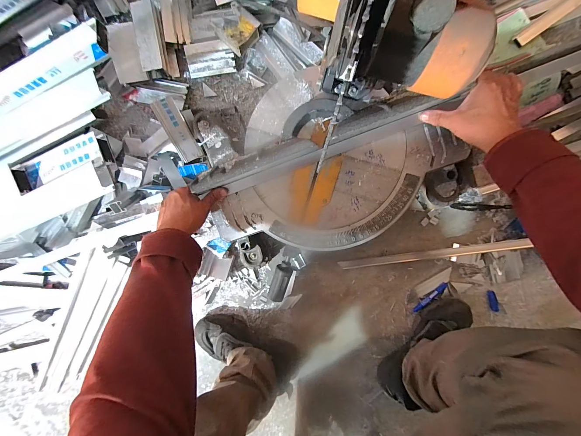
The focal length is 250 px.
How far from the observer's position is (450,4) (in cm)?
14.4

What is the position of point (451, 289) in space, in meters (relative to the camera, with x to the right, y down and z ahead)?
(0.386, 0.171, 0.598)

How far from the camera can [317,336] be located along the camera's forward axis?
64.8 centimetres

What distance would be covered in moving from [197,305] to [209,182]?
1.292 ft

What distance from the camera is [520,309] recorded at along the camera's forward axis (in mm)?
592

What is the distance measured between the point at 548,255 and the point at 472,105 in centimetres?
22.8

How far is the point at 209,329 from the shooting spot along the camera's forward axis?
62.3 centimetres

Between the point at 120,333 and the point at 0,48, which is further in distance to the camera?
the point at 0,48

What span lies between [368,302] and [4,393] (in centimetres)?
111.6

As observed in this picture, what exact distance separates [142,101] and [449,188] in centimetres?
70.8

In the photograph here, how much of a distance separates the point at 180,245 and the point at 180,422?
20.7 centimetres

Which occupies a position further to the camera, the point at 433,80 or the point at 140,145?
the point at 140,145

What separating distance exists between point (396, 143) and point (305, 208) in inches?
7.94

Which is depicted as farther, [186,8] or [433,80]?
[186,8]

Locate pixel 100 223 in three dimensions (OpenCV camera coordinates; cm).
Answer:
(-46.2, 1.2, 60.7)

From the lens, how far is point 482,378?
27.7 centimetres

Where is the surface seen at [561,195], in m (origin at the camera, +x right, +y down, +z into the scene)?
(0.295, -0.024, 0.271)

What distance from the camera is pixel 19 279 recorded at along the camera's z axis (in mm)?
633

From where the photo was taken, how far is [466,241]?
59.6 centimetres

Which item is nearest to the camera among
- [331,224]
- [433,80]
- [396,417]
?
[433,80]

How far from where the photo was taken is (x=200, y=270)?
2.046 ft

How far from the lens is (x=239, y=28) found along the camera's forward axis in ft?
1.666

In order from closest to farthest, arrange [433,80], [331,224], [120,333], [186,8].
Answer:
[433,80], [120,333], [331,224], [186,8]
